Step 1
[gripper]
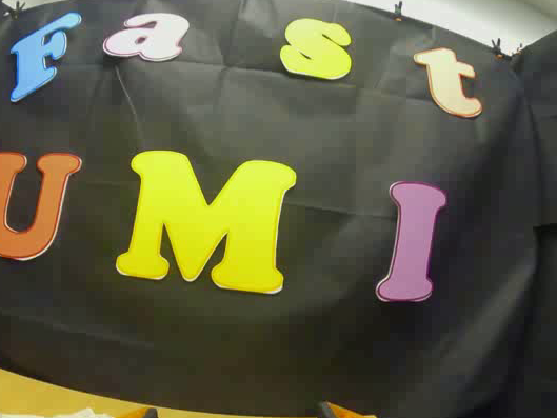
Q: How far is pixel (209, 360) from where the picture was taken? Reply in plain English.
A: Pixel (209, 360) sits about 658 mm away.
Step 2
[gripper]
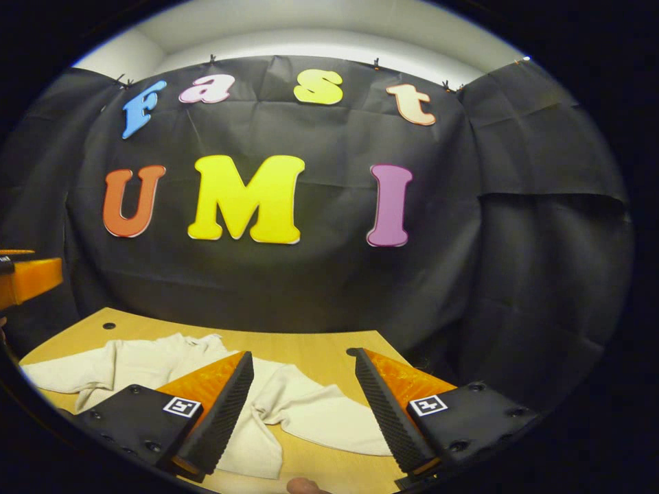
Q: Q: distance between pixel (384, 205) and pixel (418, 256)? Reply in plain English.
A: Just about 240 mm.
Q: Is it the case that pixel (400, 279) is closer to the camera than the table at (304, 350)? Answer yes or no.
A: No.
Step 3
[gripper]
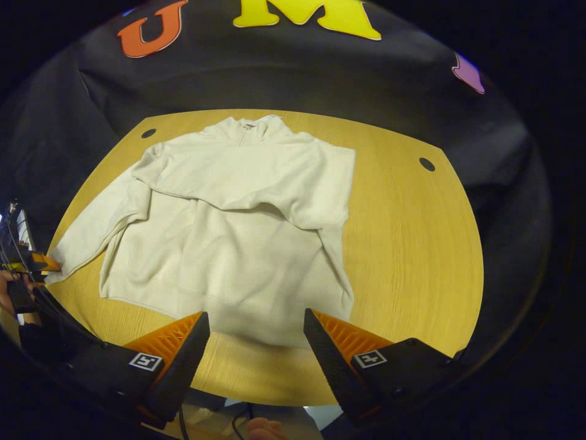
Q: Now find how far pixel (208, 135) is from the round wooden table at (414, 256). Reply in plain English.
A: It's about 551 mm.
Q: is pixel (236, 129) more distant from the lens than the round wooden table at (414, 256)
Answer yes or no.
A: Yes.
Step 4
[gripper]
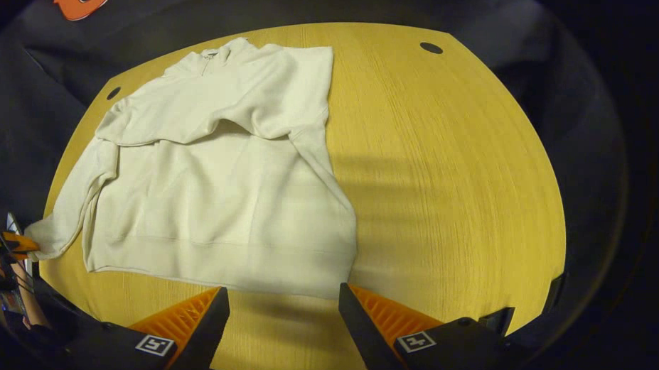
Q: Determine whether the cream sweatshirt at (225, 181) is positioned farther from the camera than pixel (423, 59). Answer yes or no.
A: No.
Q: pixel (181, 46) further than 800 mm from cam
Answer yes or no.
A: No.
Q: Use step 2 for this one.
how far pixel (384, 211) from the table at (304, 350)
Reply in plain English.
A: That's roughly 566 mm.
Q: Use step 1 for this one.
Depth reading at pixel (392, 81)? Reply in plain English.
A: 836 mm or so.
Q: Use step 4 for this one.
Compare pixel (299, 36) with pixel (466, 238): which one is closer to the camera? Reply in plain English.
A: Pixel (466, 238), by the look of it.
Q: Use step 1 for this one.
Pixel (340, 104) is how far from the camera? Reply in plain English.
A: About 800 mm from the camera.
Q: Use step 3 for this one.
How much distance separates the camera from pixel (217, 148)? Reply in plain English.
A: Pixel (217, 148) sits about 397 mm away.
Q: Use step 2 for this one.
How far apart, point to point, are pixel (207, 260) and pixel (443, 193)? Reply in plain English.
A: My estimate is 890 mm.
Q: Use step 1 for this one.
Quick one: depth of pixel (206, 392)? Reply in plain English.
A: Around 651 mm.
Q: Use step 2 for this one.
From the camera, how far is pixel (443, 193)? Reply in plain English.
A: 753 mm, roughly.
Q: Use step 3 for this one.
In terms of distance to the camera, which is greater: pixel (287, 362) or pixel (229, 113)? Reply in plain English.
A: Pixel (229, 113) is the more distant one.
